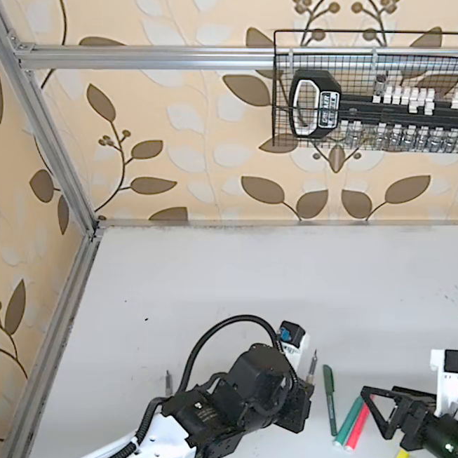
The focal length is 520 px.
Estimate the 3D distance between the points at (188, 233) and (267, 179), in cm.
23.4
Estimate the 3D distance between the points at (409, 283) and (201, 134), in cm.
53.9
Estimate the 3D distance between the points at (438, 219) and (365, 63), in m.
0.471
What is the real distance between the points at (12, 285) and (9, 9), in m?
0.485
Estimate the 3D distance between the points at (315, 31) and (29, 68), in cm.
53.1
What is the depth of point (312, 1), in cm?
87.5
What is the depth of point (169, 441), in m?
0.547
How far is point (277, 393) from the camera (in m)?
0.646
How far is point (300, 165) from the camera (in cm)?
114.2
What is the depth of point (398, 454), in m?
0.873
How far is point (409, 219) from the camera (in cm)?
125.7
